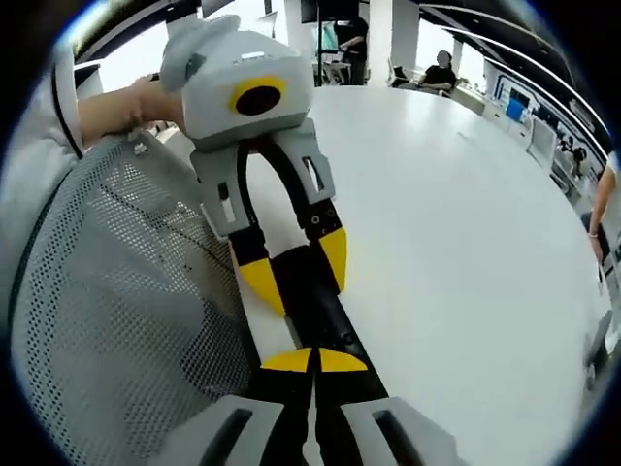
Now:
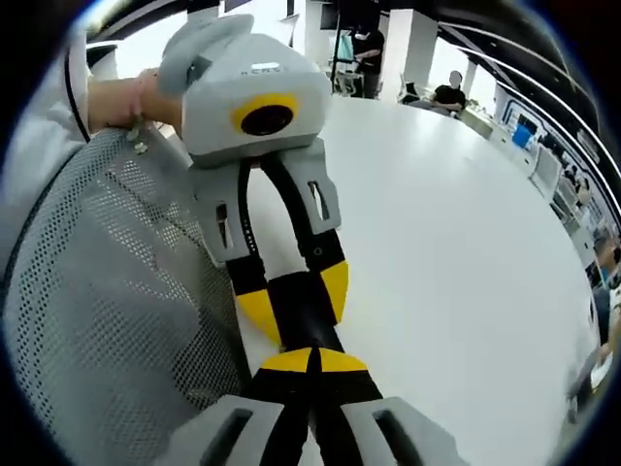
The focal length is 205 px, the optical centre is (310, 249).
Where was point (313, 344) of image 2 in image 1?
[321, 313]
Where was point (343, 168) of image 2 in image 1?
[338, 152]
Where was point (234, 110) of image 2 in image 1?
[228, 94]
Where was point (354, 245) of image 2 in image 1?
[353, 220]
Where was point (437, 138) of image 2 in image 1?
[429, 117]
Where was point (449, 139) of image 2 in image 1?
[442, 117]
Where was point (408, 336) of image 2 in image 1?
[415, 303]
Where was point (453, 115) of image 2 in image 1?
[441, 93]
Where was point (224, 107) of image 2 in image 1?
[220, 96]
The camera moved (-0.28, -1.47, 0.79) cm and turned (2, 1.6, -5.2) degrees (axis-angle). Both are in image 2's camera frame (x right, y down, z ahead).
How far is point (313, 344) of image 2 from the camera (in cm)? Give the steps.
Same point in image 1: (321, 313)
Lens distortion: too large to triangulate
Depth by eye ≈ 13.1 cm
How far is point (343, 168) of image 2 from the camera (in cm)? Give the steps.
Same point in image 1: (338, 152)
Lens distortion: too large to triangulate
Depth by eye ≈ 28.3 cm
